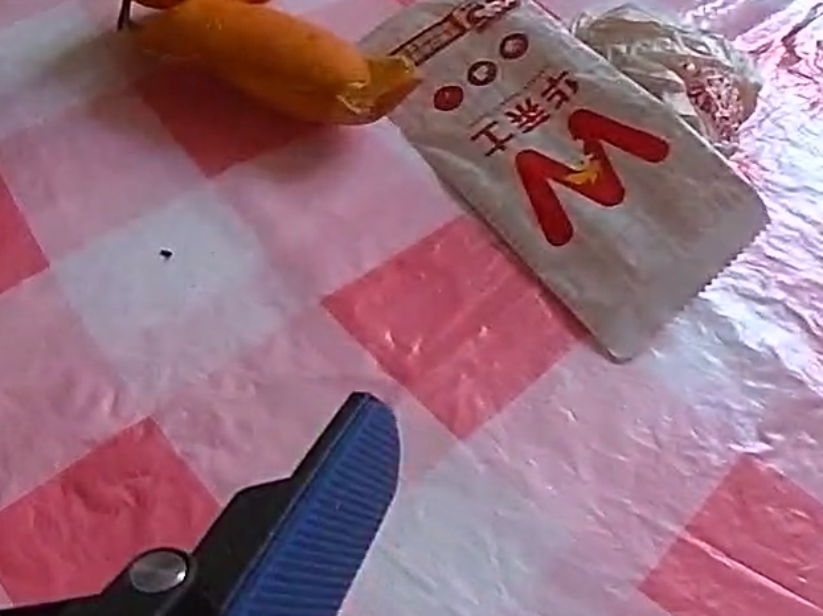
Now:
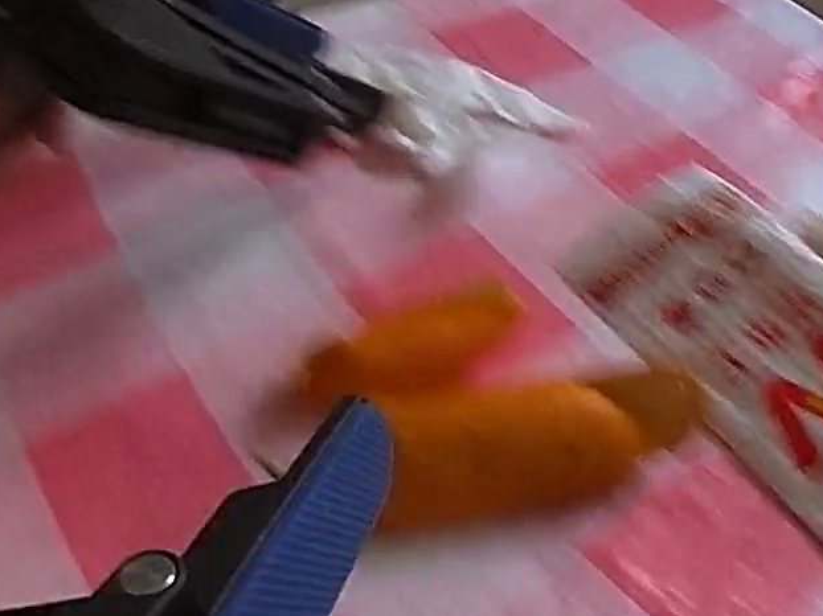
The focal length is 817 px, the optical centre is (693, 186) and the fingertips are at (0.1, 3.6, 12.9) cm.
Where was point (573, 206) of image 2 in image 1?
[359, 12]
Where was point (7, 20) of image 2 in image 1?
out of view
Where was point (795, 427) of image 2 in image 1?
[544, 196]
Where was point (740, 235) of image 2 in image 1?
[506, 23]
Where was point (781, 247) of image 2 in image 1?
[543, 32]
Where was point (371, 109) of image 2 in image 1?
out of view
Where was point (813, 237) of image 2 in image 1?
[579, 29]
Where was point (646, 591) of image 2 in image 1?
[380, 342]
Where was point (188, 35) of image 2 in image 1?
out of view
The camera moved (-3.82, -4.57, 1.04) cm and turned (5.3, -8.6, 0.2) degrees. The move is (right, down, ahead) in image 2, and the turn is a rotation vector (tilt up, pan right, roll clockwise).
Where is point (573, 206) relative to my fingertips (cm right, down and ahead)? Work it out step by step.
In image 1: (359, 12)
Lens distortion: too large to triangulate
Depth by eye ≈ 29.6 cm
Right of the camera = (x - centre x) × depth / focal length = (573 - 693) × 29.6 / 817 = -4.3 cm
Down from the camera = (y - centre y) × depth / focal length = (206 - 186) × 29.6 / 817 = 0.7 cm
Offset = (right, down, depth) - fingertips = (-4.3, 0.7, 29.6) - (0.1, 3.6, 12.9) = (-4.4, -2.9, 16.7) cm
Between the fingers? no
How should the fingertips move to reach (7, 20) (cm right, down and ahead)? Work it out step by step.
In image 1: out of view, so can't triangulate
Depth by eye ≈ 12.0 cm
Right of the camera ≈ -14.0 cm
Down from the camera ≈ -3.4 cm
Offset = (right, down, depth) - fingertips = (-14.0, -3.4, 12.0) - (0.1, 3.6, 12.9) = (-14.1, -7.0, -0.9) cm
Between the fingers? no
